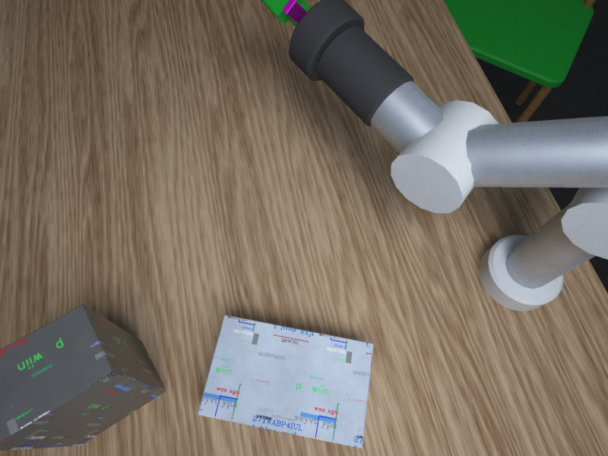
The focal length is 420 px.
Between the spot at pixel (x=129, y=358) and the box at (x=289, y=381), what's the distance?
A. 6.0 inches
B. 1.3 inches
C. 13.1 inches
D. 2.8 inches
A.
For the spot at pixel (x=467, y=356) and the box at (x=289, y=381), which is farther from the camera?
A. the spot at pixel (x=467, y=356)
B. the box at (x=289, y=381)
A.
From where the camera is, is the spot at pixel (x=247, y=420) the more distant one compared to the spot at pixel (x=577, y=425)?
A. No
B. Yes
A.
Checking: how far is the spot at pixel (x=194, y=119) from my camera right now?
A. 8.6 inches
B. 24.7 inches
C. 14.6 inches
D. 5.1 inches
B.
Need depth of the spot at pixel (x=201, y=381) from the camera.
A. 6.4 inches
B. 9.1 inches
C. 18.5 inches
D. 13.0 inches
C.
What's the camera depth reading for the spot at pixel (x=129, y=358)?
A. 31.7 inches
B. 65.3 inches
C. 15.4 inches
C.
